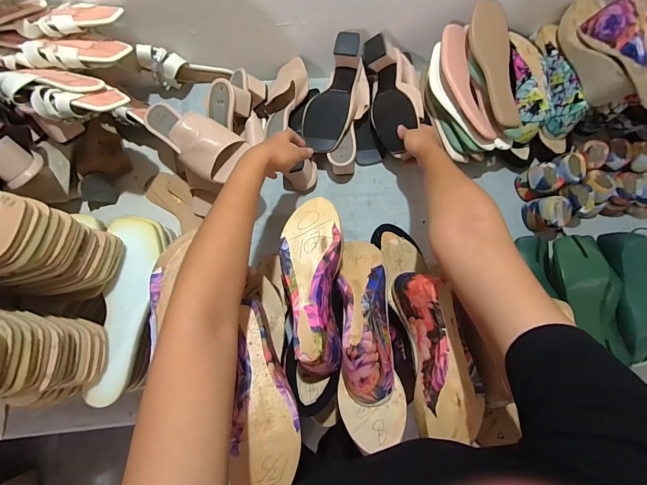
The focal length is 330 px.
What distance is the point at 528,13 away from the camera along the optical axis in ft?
2.19

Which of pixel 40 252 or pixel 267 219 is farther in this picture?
pixel 267 219

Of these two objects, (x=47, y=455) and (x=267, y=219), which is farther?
(x=47, y=455)

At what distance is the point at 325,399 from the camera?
44.2cm

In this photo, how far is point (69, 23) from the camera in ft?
1.70

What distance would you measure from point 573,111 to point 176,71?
0.80 meters

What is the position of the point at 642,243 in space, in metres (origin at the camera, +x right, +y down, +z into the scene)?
(0.533, 0.002, 0.552)

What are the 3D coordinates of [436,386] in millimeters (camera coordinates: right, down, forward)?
(132, 167, 384)

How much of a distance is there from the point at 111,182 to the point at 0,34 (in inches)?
10.41

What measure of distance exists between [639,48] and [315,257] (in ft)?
2.06

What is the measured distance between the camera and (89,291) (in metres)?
0.46

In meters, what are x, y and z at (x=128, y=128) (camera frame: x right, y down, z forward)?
(-0.411, -0.242, 0.697)

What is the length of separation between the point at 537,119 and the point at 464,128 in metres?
0.15

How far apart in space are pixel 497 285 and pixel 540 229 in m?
0.46

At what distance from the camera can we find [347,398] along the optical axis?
0.41 metres

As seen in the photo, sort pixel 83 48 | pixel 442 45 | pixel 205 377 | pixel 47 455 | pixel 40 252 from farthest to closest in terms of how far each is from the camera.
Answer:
1. pixel 47 455
2. pixel 442 45
3. pixel 83 48
4. pixel 40 252
5. pixel 205 377

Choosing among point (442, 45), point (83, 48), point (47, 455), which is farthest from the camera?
point (47, 455)

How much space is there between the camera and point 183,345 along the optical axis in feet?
0.87

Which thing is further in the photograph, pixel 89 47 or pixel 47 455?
pixel 47 455

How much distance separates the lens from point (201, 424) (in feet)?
0.74

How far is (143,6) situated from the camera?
0.58 meters

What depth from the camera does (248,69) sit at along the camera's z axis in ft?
2.40

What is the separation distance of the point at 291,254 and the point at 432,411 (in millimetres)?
248
